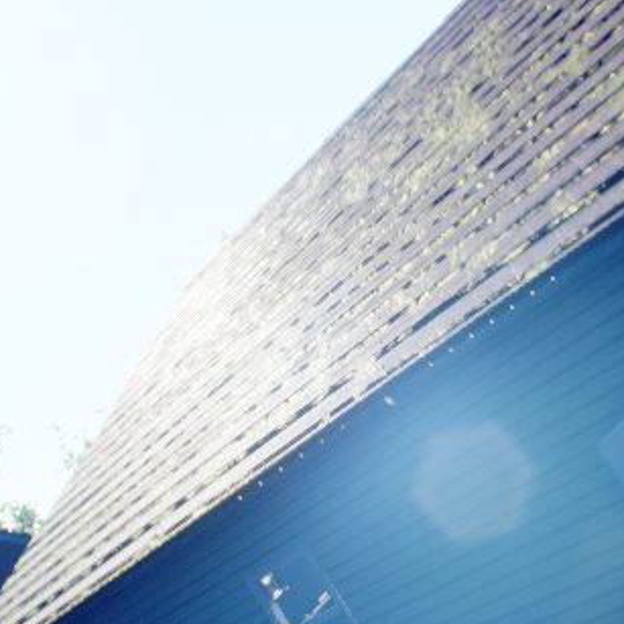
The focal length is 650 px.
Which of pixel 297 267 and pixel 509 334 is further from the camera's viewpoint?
pixel 297 267

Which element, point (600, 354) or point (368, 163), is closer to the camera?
point (600, 354)

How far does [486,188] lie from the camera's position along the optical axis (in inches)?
261

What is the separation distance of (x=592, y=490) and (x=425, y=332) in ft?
6.53

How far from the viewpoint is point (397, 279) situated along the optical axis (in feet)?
22.7

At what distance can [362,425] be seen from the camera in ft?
19.4

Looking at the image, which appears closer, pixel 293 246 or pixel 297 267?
pixel 297 267

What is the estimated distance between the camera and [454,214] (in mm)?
6807

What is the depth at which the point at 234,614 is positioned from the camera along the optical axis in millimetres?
7444

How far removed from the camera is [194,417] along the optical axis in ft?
29.7

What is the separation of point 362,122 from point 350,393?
6.05m

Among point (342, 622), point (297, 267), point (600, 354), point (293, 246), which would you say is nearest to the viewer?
point (600, 354)

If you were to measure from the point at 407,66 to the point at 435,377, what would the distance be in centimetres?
697

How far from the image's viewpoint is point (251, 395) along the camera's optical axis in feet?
26.3

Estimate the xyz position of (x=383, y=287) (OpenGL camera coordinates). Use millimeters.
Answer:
(777, 229, -7052)

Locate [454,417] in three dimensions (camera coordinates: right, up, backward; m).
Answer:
(1.32, -1.00, -5.89)

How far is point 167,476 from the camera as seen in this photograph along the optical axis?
854 cm

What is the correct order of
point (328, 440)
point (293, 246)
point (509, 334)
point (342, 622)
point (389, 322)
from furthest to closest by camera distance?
point (342, 622)
point (293, 246)
point (389, 322)
point (328, 440)
point (509, 334)

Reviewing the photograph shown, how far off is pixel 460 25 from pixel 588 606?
822cm

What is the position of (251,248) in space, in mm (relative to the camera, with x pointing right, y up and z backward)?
(-1049, 1043, -11673)

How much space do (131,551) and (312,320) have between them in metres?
3.71

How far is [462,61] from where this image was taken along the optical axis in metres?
9.14

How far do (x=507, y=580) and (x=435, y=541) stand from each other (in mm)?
742
